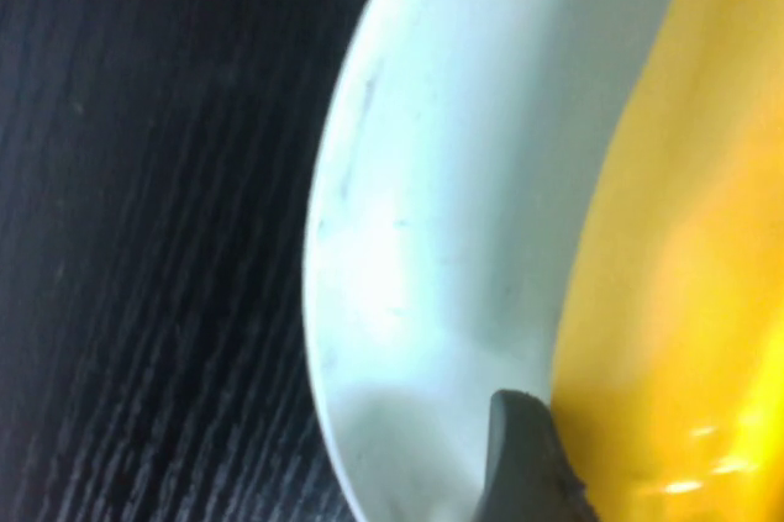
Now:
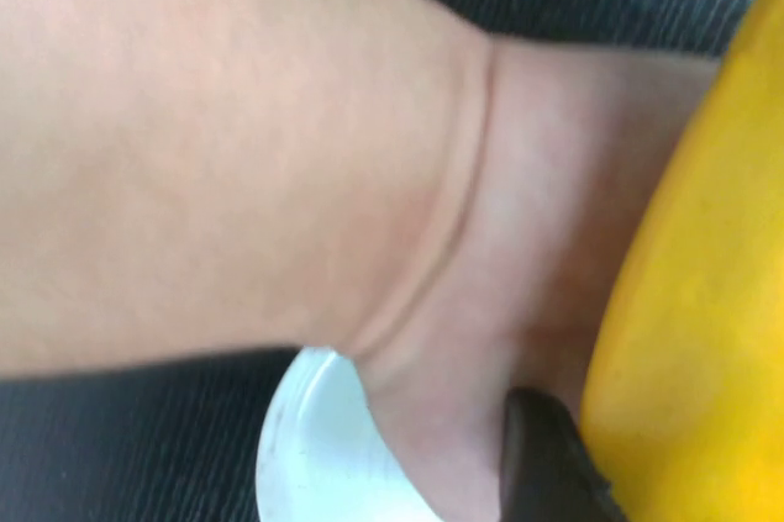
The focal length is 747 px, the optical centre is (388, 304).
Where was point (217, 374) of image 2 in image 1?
[201, 13]
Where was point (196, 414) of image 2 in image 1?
[146, 123]
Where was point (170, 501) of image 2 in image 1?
[83, 345]
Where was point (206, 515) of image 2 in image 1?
[167, 377]
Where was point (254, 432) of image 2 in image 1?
[290, 171]
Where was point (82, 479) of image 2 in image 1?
out of view
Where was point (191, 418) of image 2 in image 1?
[134, 136]
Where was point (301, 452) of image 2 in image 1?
[406, 218]
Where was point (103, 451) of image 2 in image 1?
out of view
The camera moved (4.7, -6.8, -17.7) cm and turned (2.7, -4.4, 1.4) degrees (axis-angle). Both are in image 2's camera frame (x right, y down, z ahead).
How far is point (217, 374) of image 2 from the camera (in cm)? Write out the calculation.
Match in image 1: (201, 13)
Lens distortion: small
Corrected for the turn = (201, 13) rotated by (-2.7, 4.4, -1.4) degrees = (257, 61)
Shift in y = 61 - 374 = -313 px
Pixels from centre = 61 - 304 = -243 px
Depth = (focal length × move down - pixels from centre × move ahead) / shift = (747 × (-6.8) - (-243) × (-17.7)) / (-313) = (-5079.6 - 4301.1) / (-313) = -9380.7 / (-313) = 30.0 cm
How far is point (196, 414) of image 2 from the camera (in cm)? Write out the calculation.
Match in image 1: (146, 123)
Lens distortion: small
Corrected for the turn = (146, 123) rotated by (-2.7, 4.4, -1.4) degrees = (206, 168)
Shift in y = 168 - 414 = -246 px
Pixels from centre = 168 - 304 = -136 px
Depth = (focal length × move down - pixels from centre × move ahead) / shift = (747 × (-6.8) - (-136) × (-17.7)) / (-246) = (-5079.6 - 2407.2) / (-246) = -7486.8 / (-246) = 30.4 cm
